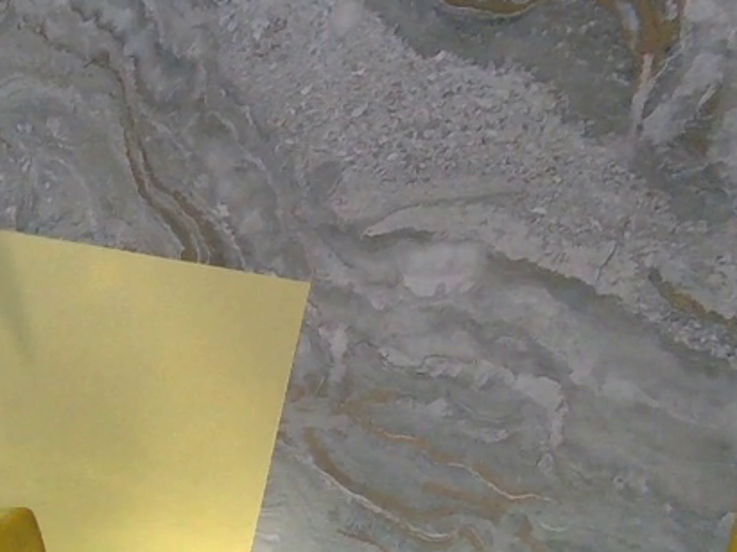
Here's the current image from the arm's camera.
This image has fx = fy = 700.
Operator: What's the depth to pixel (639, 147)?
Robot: About 18 cm from the camera.
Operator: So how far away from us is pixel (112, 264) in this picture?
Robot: Approximately 26 cm.
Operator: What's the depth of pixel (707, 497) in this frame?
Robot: Roughly 15 cm.
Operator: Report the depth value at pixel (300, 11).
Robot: Roughly 24 cm.
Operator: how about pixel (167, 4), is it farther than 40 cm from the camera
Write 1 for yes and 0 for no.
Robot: 0
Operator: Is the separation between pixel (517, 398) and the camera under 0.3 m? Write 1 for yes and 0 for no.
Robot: 1
